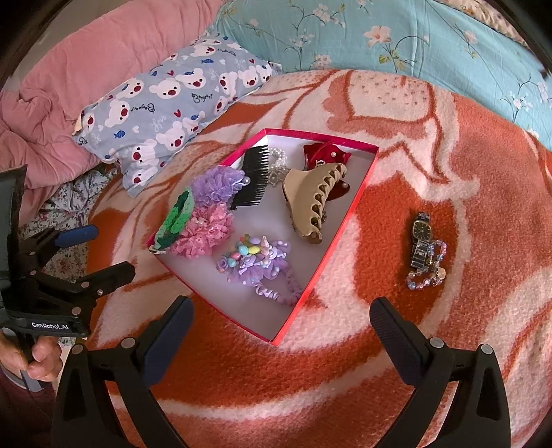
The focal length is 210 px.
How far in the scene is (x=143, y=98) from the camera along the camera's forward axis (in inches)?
12.94

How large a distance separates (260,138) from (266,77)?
0.337 metres

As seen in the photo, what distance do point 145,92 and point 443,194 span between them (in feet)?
2.006

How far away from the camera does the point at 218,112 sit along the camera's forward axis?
48.7 cm

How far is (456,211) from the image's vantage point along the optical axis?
213mm

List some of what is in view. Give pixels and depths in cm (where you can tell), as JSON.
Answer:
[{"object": "beaded purple tie", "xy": [259, 265]}, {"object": "pink quilt", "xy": [69, 82]}, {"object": "wristwatch", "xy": [420, 237], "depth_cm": 21.0}, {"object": "red-rimmed shallow box", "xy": [358, 186]}, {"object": "bead bracelet", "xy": [428, 272]}]

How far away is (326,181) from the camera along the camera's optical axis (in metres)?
0.242

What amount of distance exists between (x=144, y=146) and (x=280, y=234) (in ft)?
1.257

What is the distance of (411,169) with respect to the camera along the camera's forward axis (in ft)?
0.878

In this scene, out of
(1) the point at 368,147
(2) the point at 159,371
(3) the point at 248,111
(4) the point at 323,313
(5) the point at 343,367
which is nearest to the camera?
(2) the point at 159,371

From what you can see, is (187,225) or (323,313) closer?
(323,313)

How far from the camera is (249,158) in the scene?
313 millimetres

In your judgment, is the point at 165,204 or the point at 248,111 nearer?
the point at 165,204

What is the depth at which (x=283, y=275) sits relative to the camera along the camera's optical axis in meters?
0.208

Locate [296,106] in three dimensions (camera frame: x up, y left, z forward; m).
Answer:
(0.292, -0.037, 0.414)

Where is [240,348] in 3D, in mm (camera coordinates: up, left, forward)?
(-105, 37, 177)

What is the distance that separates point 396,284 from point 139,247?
33.6 centimetres

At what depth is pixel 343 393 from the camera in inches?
5.43
